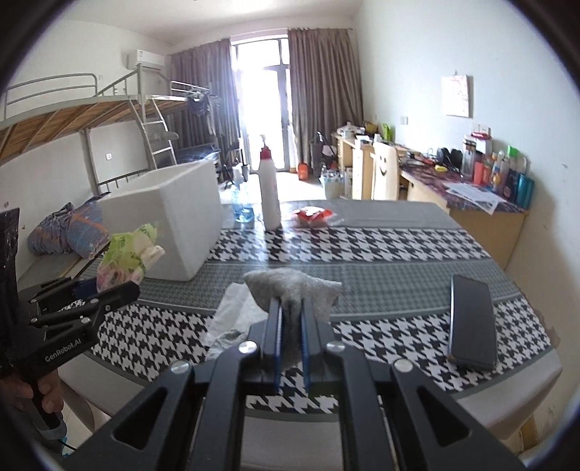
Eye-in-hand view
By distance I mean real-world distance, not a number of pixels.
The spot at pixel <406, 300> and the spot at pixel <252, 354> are 26.7 centimeters apart.
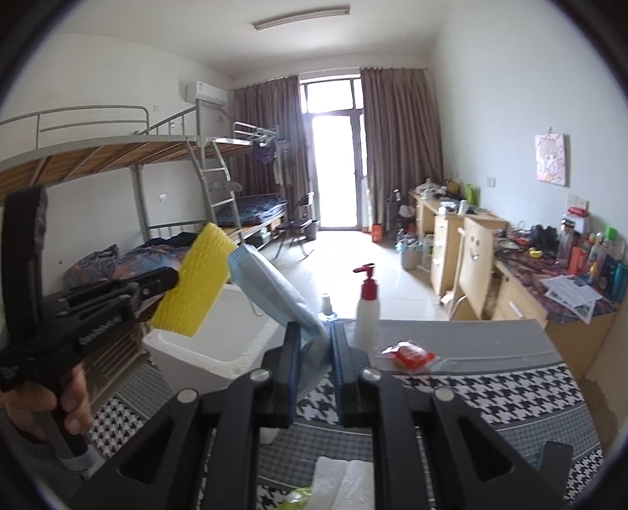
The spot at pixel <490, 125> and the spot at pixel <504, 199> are 69.5 centimeters apart.
